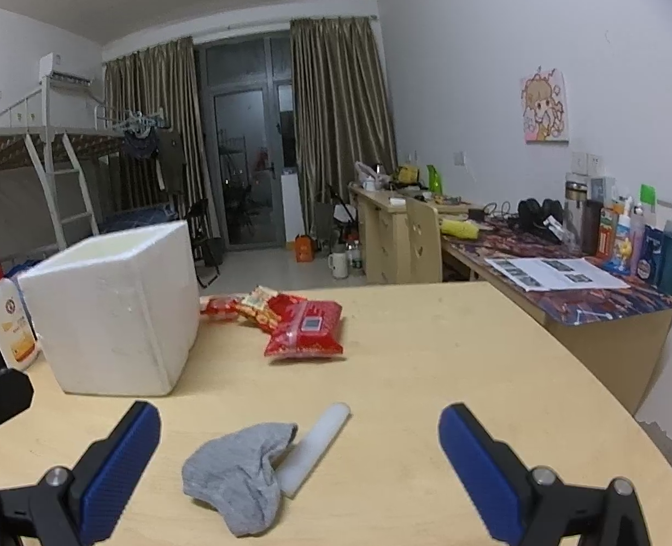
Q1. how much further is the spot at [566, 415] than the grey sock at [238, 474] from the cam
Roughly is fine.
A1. 6 centimetres.

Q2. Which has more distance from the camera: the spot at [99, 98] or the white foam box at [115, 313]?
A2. The spot at [99, 98].

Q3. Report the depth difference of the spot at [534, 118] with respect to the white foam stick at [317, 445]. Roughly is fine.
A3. 88 centimetres.

